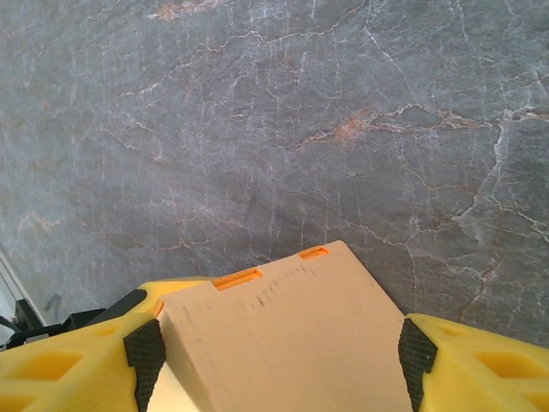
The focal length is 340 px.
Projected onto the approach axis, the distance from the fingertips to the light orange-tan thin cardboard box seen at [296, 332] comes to 15 millimetres.
